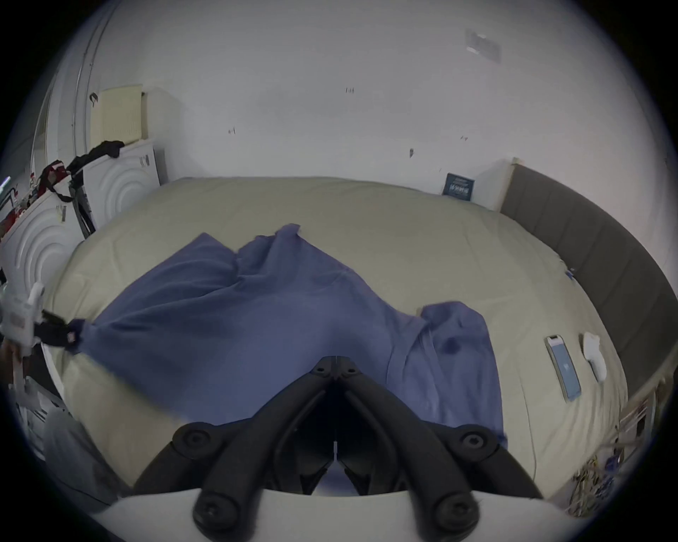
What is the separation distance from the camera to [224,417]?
14.9 cm

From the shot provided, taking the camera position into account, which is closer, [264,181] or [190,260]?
[190,260]

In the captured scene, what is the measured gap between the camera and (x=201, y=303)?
245 mm

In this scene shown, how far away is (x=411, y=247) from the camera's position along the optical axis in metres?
0.43

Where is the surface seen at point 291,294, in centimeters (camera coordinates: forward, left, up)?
(28.7, 6.9, -3.4)

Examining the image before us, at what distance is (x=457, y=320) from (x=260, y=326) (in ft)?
0.89

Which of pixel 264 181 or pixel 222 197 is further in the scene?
pixel 264 181

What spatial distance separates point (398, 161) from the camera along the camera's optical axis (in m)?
0.88

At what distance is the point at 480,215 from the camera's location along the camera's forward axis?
69.6 cm

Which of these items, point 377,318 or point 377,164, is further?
point 377,164

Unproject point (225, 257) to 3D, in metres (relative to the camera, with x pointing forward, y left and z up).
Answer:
(0.341, 0.215, 0.027)

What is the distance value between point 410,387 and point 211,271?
1.135 ft

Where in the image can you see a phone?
(563, 366)

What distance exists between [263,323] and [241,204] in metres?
0.47

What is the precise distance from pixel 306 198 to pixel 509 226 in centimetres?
83.7

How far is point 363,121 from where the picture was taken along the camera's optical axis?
777 millimetres

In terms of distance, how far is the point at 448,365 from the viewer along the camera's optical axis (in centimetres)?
20.5

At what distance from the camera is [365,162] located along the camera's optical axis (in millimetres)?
901
